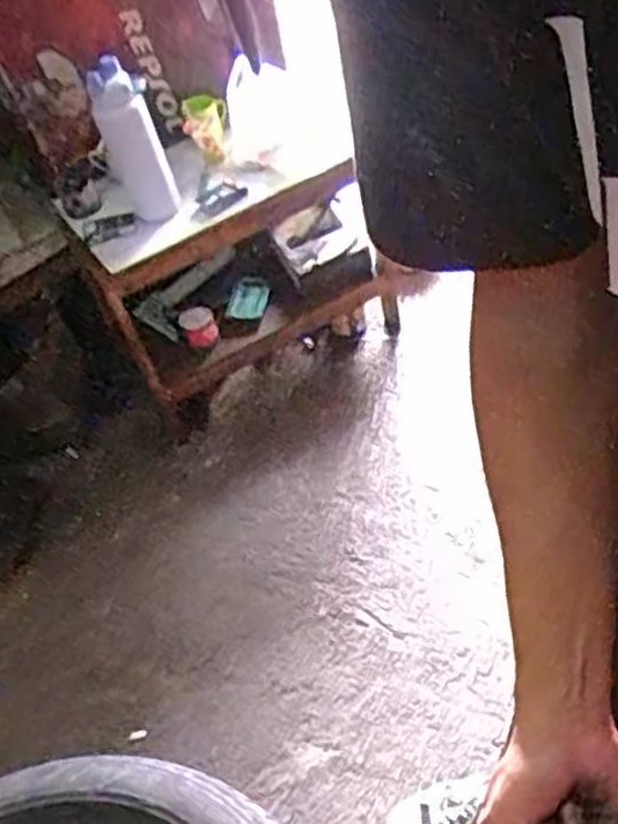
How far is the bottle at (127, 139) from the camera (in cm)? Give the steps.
Endpoints: (104, 55), (157, 223)
True size ≈ 32.9 cm
Size in pixels = √((157 - 104)² + (223 - 55)²) = 176 px
Focal length ≈ 840 px
Distance = focal length × true size / size in pixels = 840 × 32.9 / 176 = 157.0 cm
